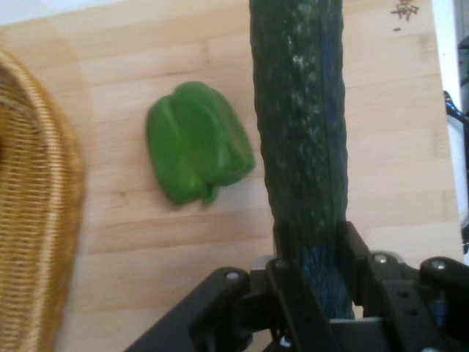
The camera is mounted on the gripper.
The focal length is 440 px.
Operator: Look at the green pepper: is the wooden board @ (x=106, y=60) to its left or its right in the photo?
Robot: left
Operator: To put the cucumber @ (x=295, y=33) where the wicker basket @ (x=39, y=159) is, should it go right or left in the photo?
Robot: left
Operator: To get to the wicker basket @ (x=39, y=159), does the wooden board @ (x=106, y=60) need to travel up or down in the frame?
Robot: down
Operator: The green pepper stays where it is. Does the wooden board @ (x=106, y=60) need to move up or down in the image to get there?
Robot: down
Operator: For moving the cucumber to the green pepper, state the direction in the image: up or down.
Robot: down
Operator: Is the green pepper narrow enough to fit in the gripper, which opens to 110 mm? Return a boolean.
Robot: true
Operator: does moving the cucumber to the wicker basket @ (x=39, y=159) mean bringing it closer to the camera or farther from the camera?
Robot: farther
